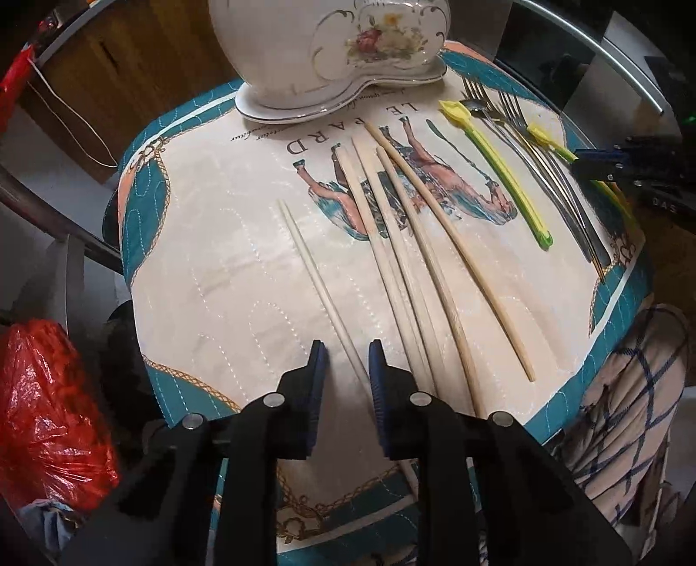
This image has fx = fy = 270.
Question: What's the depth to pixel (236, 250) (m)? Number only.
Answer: 0.143

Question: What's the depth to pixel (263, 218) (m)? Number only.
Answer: 0.149

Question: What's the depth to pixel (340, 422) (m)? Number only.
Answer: 0.117

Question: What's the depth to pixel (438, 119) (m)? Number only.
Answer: 0.172

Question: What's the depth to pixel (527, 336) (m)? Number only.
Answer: 0.121

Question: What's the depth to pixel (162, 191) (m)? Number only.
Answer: 0.158

